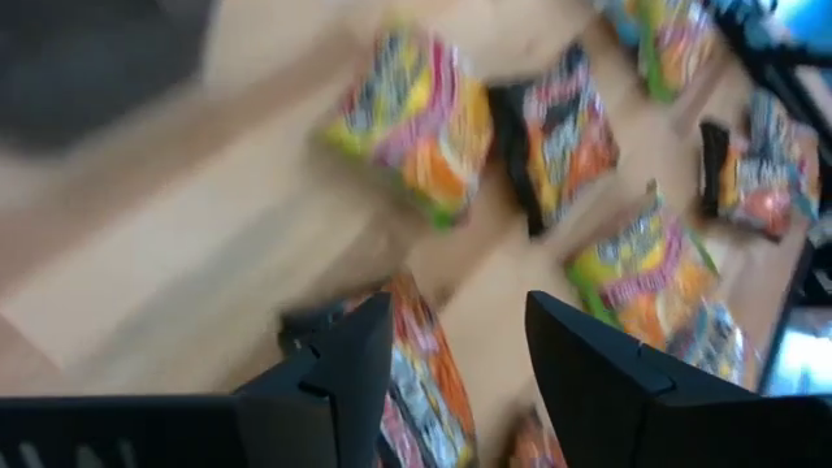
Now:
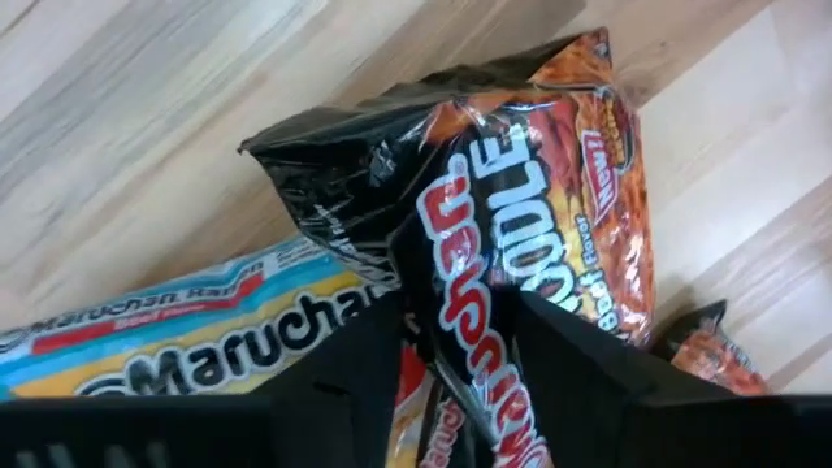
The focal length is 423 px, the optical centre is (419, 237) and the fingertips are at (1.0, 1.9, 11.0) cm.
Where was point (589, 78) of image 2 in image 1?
[407, 291]
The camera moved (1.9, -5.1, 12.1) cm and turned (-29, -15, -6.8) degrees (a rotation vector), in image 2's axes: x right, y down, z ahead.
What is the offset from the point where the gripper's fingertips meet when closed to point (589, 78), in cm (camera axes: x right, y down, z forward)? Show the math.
Match in image 1: (407, 291)
Lens distortion: small
Corrected for the turn = (407, 291) rotated by (29, 15, 6.8) degrees = (532, 71)
Shift in x = 532 − 589 = -57 px
Pixels from centre = 532 − 419 = 113 px
Depth = (focal length × move right − pixels from centre × move ahead) ÷ shift = (423 × 1.9 − 113 × 12.1) ÷ (-57) = (803.7 − 1367.3) ÷ (-57) = -563.6 ÷ (-57) = 9.9 cm
Right of the camera = (x − centre x) × depth ÷ focal length = (589 − 419) × 9.9 ÷ 423 = 4.0 cm
Down from the camera = (y − centre y) × depth ÷ focal length = (78 − 237) × 9.9 ÷ 423 = -3.7 cm
From the fingertips = (right, down, depth) − fingertips = (4.0, -3.7, 9.9) − (1.0, 1.9, 11.0) = (3.0, -5.6, -1.1) cm
Would the fingertips close on that exact spot? no
